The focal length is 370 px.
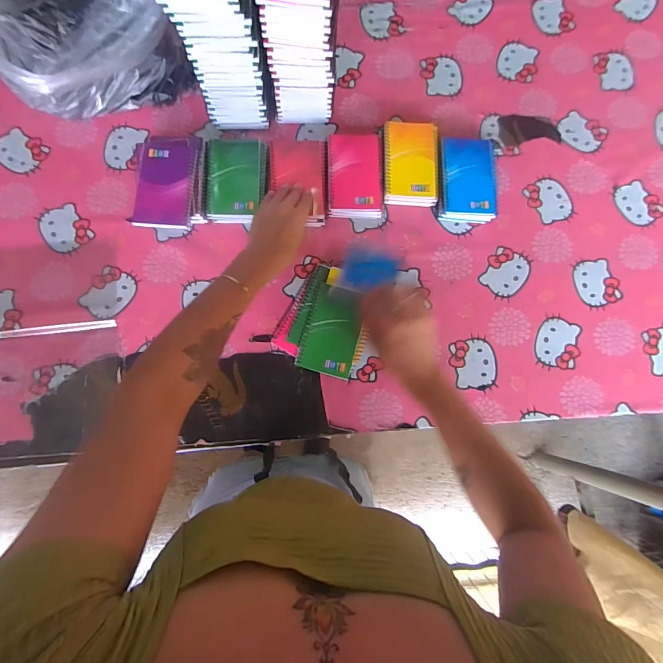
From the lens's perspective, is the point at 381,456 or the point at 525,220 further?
the point at 381,456

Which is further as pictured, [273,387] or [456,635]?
[273,387]

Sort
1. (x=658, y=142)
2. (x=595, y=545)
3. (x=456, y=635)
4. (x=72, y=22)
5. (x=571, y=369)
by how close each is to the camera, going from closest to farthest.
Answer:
1. (x=456, y=635)
2. (x=72, y=22)
3. (x=571, y=369)
4. (x=658, y=142)
5. (x=595, y=545)

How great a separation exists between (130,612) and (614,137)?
0.919 meters

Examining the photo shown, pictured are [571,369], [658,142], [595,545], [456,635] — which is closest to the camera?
[456,635]

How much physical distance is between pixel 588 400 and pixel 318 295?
463 millimetres

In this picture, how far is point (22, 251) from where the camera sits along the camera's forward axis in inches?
23.12

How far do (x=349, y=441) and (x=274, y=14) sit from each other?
129.2cm

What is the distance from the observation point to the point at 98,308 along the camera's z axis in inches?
22.77

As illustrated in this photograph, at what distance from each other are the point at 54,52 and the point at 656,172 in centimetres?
95.7

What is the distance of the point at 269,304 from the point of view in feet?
1.927

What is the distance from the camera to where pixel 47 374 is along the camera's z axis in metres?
0.563

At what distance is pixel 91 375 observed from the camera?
22.18 inches

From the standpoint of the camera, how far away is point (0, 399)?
54.9 cm

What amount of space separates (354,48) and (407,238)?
1.234ft

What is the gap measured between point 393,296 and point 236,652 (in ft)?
1.189

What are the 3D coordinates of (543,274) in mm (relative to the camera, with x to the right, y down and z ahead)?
(353, -95, 616)

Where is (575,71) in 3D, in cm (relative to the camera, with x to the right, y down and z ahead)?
(45.0, -47.9, 68.2)

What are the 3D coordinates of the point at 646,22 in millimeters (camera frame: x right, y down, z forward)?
(599, -588, 703)

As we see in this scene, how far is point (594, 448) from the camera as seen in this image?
5.196ft

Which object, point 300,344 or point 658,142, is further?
point 658,142

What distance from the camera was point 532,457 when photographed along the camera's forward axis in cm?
147.3

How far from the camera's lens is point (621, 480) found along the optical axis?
43.22 inches
